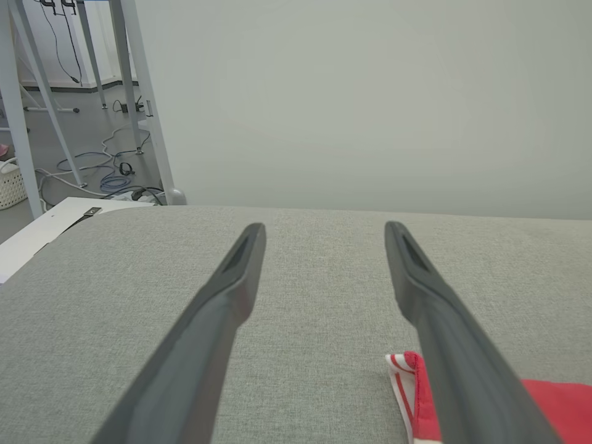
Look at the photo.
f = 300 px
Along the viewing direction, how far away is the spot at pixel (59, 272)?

approximately 14.5 in

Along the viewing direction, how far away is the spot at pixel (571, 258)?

approximately 14.9 in

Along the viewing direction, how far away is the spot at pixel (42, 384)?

approximately 9.9 in

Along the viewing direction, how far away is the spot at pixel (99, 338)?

approximately 11.2 in

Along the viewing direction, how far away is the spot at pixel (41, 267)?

approximately 15.0 in

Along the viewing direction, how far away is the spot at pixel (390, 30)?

approximately 19.9 in

